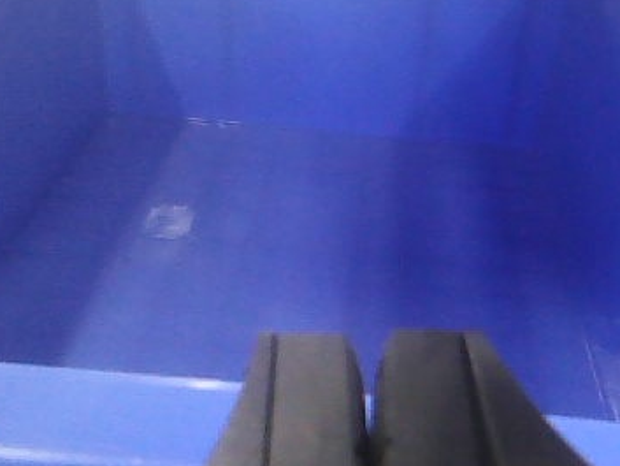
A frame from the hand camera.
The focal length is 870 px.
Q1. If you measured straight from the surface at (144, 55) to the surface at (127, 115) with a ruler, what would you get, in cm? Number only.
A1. 4.6

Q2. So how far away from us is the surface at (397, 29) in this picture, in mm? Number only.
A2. 577

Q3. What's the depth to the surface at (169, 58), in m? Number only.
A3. 0.604

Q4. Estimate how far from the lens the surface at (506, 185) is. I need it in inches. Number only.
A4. 22.5

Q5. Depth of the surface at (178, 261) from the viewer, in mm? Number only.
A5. 481

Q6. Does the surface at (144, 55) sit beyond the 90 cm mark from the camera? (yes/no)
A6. No.

